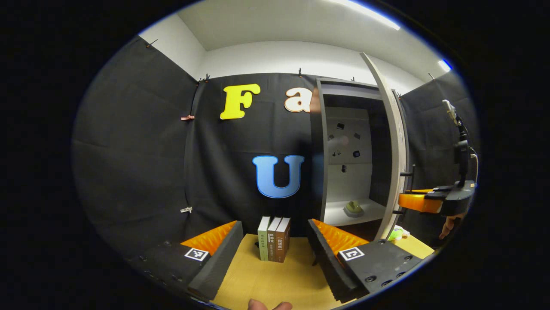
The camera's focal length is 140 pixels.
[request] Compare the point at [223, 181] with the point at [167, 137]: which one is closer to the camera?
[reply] point at [167, 137]
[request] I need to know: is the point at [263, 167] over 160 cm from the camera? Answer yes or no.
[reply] No
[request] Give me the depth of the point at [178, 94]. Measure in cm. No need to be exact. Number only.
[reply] 67
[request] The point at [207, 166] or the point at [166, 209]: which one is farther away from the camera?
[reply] point at [207, 166]
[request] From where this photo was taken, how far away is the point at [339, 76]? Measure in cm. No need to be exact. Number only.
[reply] 89
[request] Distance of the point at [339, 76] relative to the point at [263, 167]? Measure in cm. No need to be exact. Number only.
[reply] 106
